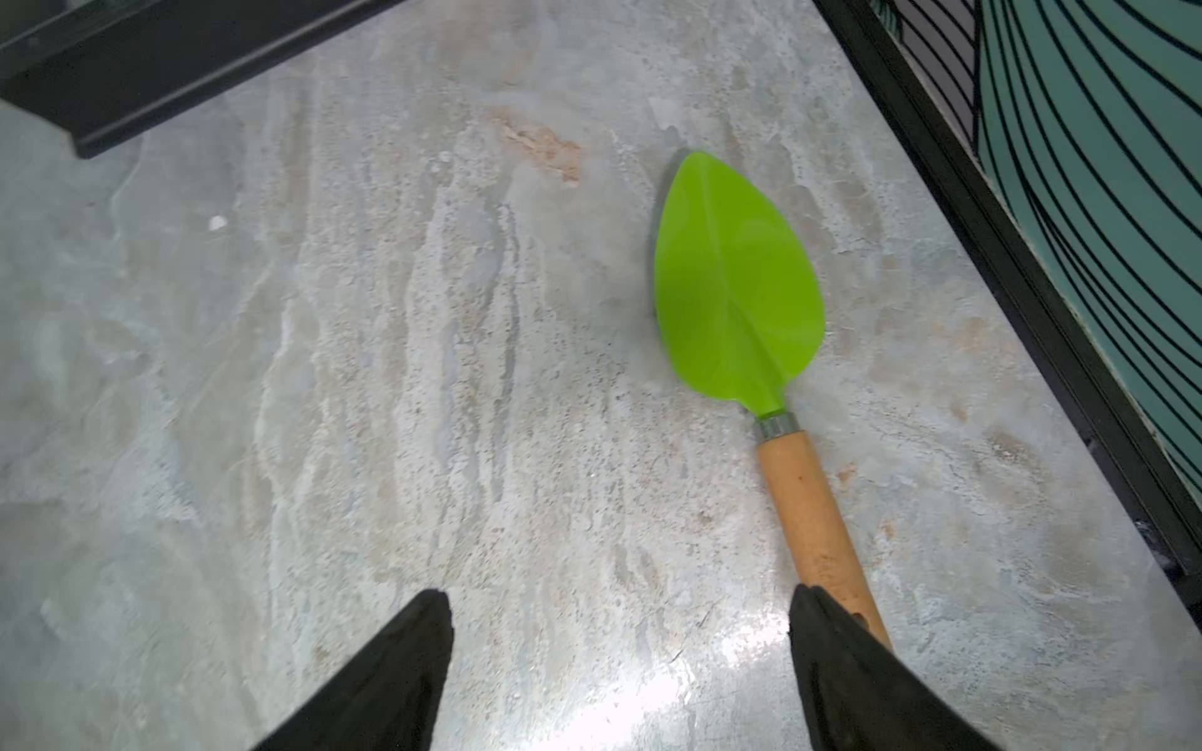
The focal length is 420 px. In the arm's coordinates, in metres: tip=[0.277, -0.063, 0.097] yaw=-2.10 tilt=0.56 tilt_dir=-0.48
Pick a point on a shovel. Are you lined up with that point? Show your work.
Shovel: pixel (740, 316)
Going straight down, the gripper lands at: (617, 519)
Error right in the image ≈ 0.053 m
Error up in the image ≈ 0.082 m
Image right, in the arm's axes = (cos(yaw), sin(yaw)) = (cos(-2.10), sin(-2.10)) = (-0.505, -0.863)
Image up, in the arm's axes = (-sin(yaw), cos(yaw)) = (0.863, -0.505)
Move = error right × image right + error up × image up = 0.053 × (-0.505, -0.863) + 0.082 × (0.863, -0.505) = (0.044, -0.087) m
New position = tip + move = (0.277, -0.063) + (0.044, -0.087) = (0.321, -0.150) m
Length of the move = √(0.044² + (-0.087)²) = 0.097 m
Lined up (within 0.02 m)? 0.097 ≥ 0.02, so no
